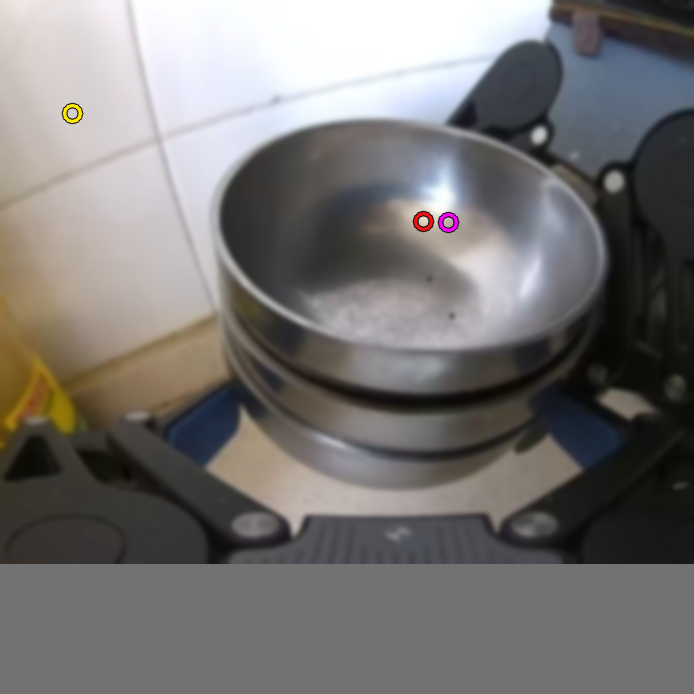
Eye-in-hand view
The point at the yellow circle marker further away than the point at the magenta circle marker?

yes

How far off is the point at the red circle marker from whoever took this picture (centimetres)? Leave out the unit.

15.3

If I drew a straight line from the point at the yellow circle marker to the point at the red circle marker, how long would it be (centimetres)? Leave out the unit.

20.2

